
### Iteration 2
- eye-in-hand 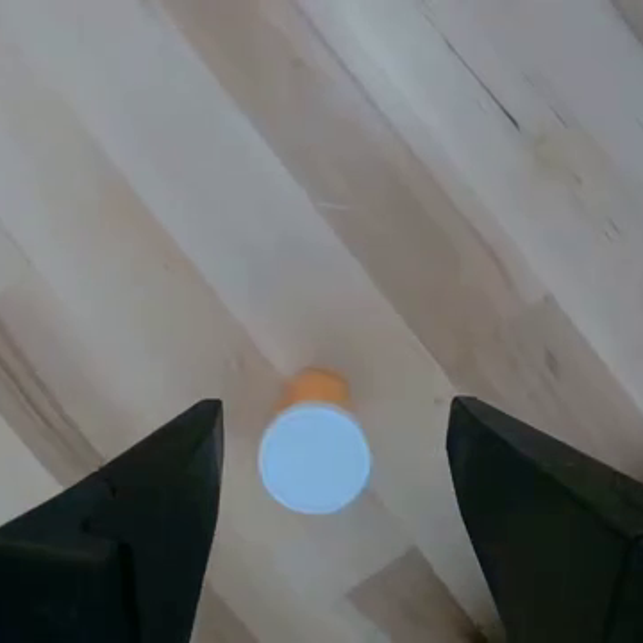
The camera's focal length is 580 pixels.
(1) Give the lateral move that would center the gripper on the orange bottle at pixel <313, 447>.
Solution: 0.4 centimeters left
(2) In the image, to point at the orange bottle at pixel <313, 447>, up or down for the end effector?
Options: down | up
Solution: down

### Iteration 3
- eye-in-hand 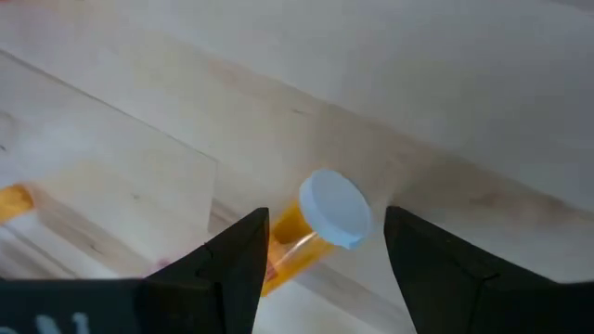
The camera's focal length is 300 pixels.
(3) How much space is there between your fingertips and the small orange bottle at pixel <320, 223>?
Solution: 0.5 centimeters

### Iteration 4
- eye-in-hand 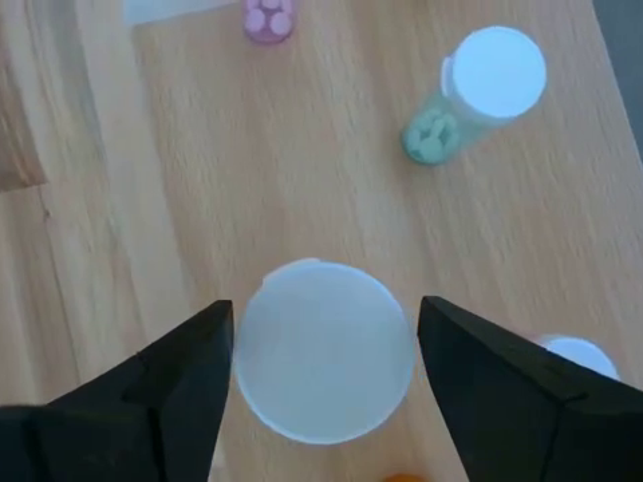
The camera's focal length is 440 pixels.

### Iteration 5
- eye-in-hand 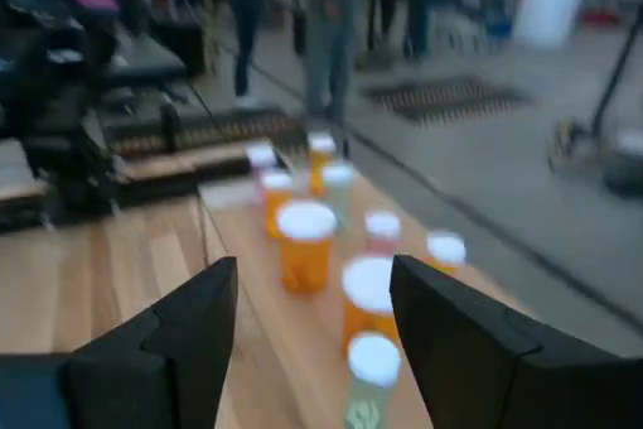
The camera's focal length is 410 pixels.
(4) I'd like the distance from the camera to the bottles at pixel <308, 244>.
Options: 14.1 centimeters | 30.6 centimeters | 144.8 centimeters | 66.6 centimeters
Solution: 30.6 centimeters
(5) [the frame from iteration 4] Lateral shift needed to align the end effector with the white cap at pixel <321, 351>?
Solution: 0.3 centimeters left
